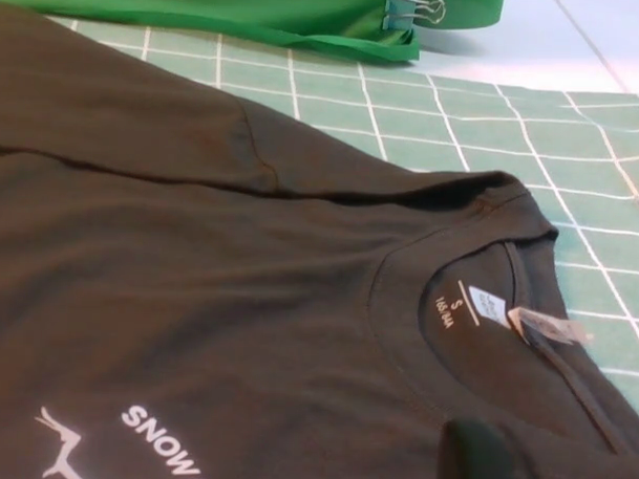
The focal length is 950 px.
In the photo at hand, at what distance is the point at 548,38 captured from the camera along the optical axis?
78.6 centimetres

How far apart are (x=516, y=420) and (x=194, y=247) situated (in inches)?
6.25

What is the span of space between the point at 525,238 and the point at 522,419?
0.136 m

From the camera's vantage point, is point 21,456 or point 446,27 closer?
point 21,456

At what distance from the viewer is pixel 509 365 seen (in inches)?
15.71

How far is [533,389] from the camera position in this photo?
389 millimetres

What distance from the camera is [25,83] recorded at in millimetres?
531

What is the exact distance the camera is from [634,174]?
1.927 feet

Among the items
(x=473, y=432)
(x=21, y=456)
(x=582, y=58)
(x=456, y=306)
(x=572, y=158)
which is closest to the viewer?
(x=473, y=432)

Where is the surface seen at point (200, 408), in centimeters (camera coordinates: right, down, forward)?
(-4.3, 6.2, 34.6)

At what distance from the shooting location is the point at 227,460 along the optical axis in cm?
32.8

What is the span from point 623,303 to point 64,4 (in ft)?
1.341

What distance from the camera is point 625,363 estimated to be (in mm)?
431

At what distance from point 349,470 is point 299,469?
0.060 ft

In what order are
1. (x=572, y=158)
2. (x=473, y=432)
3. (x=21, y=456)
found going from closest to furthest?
(x=473, y=432) < (x=21, y=456) < (x=572, y=158)

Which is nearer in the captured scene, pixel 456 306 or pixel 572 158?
pixel 456 306

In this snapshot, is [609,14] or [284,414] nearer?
[284,414]

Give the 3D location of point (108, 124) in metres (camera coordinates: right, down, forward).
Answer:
(-0.114, -0.063, 0.509)

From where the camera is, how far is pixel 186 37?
647 mm

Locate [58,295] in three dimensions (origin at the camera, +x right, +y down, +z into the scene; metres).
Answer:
(-0.107, 0.023, 0.383)

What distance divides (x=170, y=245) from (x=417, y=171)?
0.179m

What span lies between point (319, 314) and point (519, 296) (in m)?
0.098

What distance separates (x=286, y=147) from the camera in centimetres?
52.5
